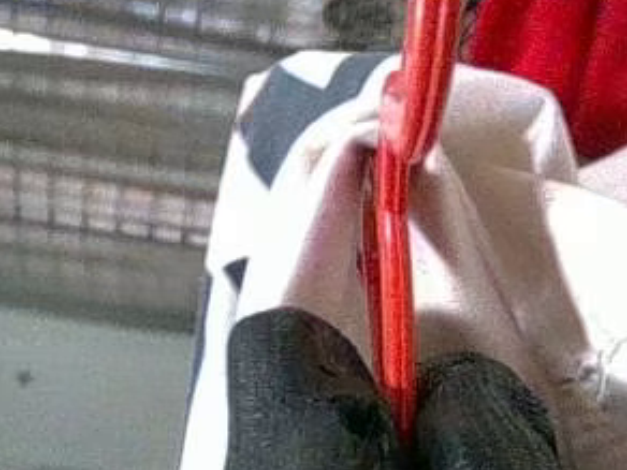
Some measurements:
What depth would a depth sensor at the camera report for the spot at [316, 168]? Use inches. roughly 4.7 in
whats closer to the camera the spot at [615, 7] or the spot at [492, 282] the spot at [492, 282]
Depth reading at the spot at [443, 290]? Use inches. roughly 4.2 in
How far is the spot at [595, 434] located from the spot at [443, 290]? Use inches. roughly 1.0 in
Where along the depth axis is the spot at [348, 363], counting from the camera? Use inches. roughly 3.3 in
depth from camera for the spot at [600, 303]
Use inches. roughly 4.1 in
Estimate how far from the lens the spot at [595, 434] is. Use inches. roughly 4.0 in
